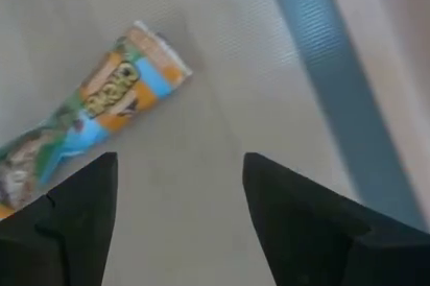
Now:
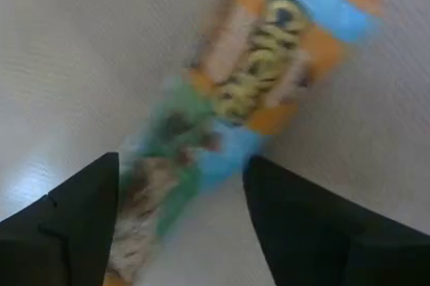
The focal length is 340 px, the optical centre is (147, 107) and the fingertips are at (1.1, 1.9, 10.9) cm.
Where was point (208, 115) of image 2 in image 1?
[79, 108]
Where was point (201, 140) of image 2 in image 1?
[73, 122]
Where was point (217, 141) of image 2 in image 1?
[80, 124]
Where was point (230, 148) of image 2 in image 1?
[86, 130]
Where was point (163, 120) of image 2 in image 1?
[59, 108]
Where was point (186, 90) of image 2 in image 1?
[75, 95]
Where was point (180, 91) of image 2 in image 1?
[73, 95]
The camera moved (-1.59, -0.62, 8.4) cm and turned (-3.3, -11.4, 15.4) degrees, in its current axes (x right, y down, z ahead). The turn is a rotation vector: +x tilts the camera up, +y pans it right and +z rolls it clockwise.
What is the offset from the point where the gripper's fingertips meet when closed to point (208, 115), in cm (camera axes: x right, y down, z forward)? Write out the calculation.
In image 1: (79, 108)
Lens distortion: small
Without the rotation = (79, 108) rotated by (3.3, 11.4, -15.4) degrees = (147, 97)
Shift in x = 147 - 208 = -61 px
Pixels from centre = 147 - 147 = 0 px
Depth = (focal length · move right - pixels from centre · move ahead) / shift = (340 · (-1.59) - 0 · 8.4) / (-61) = (-540.6 - 0) / (-61) = -540.6 / (-61) = 8.9 cm
Right of the camera = (x - centre x) · depth / focal length = (208 - 147) · 8.9 / 340 = 1.6 cm
Down from the camera = (y - centre y) · depth / focal length = (115 - 107) · 8.9 / 340 = 0.2 cm
From the fingertips = (right, down, depth) - fingertips = (1.6, 0.2, 8.9) - (1.1, 1.9, 10.9) = (0.5, -1.7, -2.0) cm
Between the fingers? no
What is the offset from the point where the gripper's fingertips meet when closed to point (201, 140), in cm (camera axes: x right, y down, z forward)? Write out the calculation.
In image 1: (73, 122)
Lens distortion: small
Without the rotation = (73, 122) rotated by (3.3, 11.4, -15.4) degrees = (145, 112)
Shift in x = 145 - 201 = -56 px
Pixels from centre = 145 - 147 = -2 px
Depth = (focal length · move right - pixels from centre · move ahead) / shift = (340 · (-1.59) - (-2) · 8.4) / (-56) = (-540.6 - (-16.8)) / (-56) = -523.8 / (-56) = 9.4 cm
Right of the camera = (x - centre x) · depth / focal length = (201 - 147) · 9.4 / 340 = 1.5 cm
Down from the camera = (y - centre y) · depth / focal length = (140 - 107) · 9.4 / 340 = 0.9 cm
From the fingertips = (right, down, depth) - fingertips = (1.5, 0.9, 9.4) - (1.1, 1.9, 10.9) = (0.4, -1.0, -1.5) cm
Between the fingers? maybe
